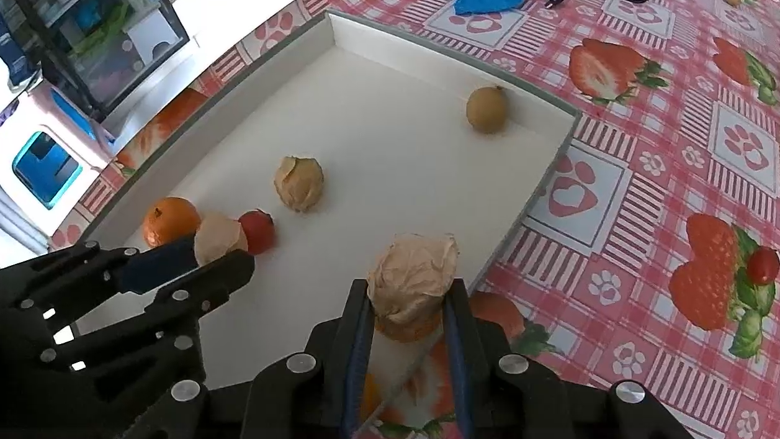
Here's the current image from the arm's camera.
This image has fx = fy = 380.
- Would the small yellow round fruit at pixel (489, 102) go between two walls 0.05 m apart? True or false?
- True.
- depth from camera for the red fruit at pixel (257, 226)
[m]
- Roughly 0.193 m.
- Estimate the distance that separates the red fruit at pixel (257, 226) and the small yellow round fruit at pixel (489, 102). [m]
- Roughly 0.149 m.
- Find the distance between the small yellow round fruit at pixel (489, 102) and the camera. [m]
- Roughly 0.219 m.
